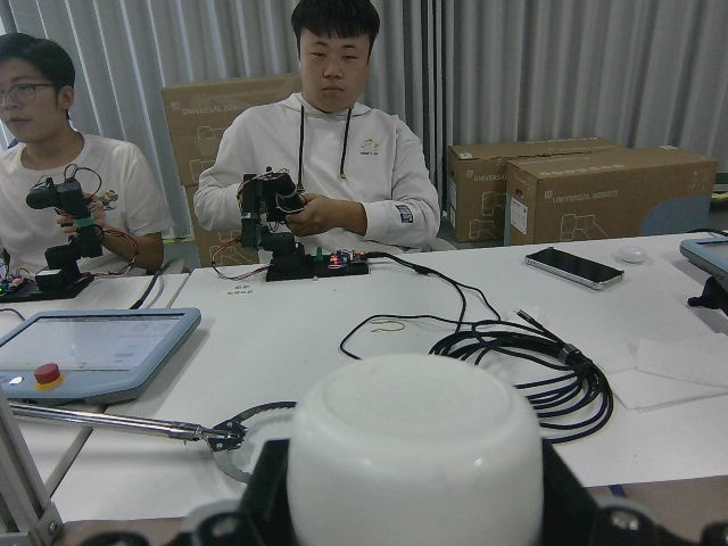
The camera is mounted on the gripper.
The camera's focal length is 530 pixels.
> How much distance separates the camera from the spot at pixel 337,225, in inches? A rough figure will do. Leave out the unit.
50
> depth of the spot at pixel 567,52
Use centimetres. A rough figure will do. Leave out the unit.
308
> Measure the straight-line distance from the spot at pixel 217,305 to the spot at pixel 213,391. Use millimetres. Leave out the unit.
259
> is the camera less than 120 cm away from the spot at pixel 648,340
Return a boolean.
true
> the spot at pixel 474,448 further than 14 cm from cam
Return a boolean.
false
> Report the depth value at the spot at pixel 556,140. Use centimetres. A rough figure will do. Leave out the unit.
321
